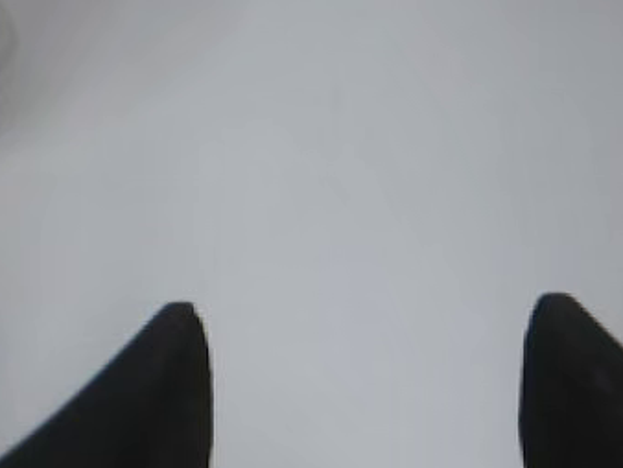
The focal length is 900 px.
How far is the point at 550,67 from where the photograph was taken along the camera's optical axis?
41.8 cm

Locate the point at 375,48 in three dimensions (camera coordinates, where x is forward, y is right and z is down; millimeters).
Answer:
(433, 31, -90)

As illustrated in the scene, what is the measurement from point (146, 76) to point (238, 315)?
14.0 centimetres

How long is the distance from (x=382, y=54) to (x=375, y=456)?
0.645 ft

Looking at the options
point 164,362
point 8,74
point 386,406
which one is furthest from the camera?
point 8,74

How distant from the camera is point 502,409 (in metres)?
0.329

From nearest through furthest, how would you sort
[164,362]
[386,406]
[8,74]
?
[164,362], [386,406], [8,74]

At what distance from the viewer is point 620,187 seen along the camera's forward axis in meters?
0.377

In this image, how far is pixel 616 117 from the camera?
398 mm

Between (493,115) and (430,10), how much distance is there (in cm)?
7.4

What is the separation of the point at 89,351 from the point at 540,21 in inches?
10.22

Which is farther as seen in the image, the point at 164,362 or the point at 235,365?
the point at 235,365

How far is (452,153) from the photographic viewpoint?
39.4cm

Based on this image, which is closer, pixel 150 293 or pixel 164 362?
pixel 164 362

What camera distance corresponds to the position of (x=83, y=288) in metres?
0.372

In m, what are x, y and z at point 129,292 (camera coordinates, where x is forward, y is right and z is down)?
(0.369, -0.072, 0.023)

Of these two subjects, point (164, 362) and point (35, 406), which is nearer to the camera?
point (164, 362)

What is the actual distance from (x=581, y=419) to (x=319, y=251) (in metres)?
0.280

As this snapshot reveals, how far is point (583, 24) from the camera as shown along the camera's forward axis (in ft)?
1.416

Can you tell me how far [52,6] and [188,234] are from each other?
0.536 ft

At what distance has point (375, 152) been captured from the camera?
0.398 metres

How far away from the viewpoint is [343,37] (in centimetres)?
43.8

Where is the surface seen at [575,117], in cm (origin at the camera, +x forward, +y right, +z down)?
(40.1, 12.0, -5.3)
